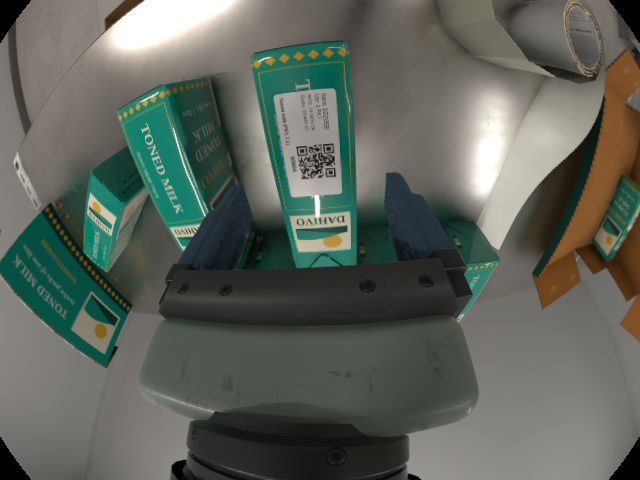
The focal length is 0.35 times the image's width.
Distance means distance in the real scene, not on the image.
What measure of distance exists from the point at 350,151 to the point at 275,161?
52 millimetres

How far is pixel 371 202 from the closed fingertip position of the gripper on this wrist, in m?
0.129

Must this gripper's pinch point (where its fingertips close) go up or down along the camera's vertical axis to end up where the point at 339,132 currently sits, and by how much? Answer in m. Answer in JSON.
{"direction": "up", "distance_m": 0.039}

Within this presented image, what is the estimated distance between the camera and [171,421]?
1138mm

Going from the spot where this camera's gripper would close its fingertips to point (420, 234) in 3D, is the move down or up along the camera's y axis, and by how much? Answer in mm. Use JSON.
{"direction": "down", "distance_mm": 28}

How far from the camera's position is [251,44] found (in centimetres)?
14.6

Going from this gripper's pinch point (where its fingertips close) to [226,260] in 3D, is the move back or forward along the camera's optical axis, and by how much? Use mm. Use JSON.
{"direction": "back", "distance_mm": 33}

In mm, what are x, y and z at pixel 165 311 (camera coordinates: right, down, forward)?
(-51, 24, 60)

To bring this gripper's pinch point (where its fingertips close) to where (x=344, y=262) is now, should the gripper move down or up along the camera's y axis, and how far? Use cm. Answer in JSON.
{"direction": "down", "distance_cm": 5.2}

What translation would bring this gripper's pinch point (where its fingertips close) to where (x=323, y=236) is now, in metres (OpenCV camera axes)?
(0.007, 0.027, 0.043)

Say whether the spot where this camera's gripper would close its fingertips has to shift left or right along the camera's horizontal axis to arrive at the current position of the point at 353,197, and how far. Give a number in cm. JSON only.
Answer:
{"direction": "right", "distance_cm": 2.9}

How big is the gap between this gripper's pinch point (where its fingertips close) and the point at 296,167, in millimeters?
24

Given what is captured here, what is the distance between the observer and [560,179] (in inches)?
8.08

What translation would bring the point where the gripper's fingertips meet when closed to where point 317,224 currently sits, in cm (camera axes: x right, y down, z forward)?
(0.1, 1.8, 3.4)

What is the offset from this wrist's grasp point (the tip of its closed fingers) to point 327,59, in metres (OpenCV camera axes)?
(0.008, -0.075, -0.048)

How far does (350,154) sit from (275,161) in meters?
0.052

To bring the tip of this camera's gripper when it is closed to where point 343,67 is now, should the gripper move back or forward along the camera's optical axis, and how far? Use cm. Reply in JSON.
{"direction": "back", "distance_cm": 4.4}

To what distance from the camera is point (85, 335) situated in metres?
0.300

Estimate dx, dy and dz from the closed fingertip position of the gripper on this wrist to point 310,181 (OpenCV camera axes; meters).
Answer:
(-0.003, -0.011, 0.008)

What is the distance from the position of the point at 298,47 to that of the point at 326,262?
0.178 metres
